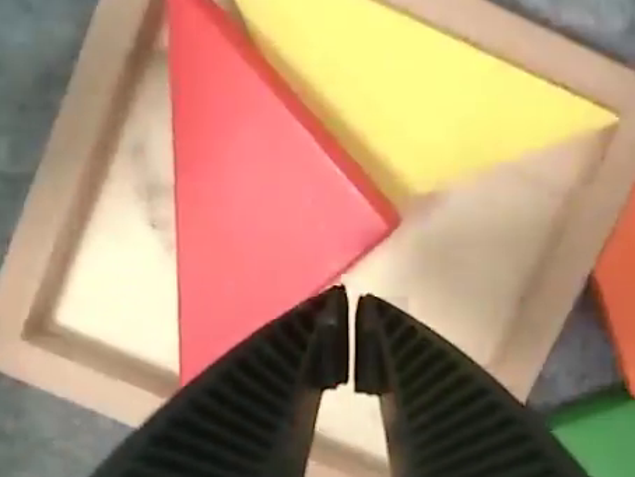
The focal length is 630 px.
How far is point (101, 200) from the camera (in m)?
0.149
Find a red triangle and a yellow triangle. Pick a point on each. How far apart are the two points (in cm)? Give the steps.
Red triangle: pixel (253, 207), depth ≈ 13.5 cm
Yellow triangle: pixel (400, 83), depth ≈ 13.7 cm
Offset in the image plane ≈ 4.2 cm
Depth offset = 13.7 − 13.5 = 0.2 cm
Distance = √(offset in the image plane² + depth offset²) = √(4.2² + 0.2²) = 4.2 cm
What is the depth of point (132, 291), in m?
0.151
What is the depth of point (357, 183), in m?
0.129
